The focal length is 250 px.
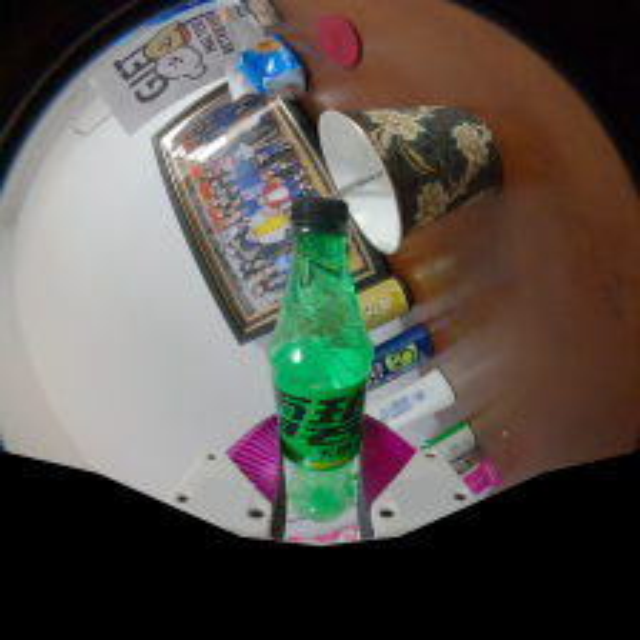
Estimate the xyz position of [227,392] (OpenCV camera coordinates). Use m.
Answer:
(-0.255, 0.202, 0.631)

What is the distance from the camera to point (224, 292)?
0.509 m

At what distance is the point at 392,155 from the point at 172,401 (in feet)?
2.617

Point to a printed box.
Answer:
[172, 64]

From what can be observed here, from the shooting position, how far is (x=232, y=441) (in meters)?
0.676

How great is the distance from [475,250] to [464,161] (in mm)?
109

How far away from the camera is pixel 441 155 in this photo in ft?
0.294

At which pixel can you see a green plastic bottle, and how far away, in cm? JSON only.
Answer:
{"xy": [321, 358], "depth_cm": 9.2}

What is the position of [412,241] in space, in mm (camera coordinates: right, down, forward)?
(123, -103, 305)

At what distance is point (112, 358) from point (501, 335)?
94.8 centimetres

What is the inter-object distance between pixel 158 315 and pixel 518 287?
28.65 inches

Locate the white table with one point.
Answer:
(101, 287)

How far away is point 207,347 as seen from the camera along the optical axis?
598 millimetres

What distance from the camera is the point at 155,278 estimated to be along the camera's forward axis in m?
0.549

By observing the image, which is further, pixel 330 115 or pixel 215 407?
pixel 215 407

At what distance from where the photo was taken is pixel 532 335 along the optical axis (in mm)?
142

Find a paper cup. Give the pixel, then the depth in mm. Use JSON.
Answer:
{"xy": [424, 161], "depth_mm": 89}

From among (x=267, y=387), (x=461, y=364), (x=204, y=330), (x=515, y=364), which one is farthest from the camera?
(x=267, y=387)

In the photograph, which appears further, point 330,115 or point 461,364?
point 461,364

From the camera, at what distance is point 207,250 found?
49.0cm

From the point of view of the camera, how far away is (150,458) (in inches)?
27.49
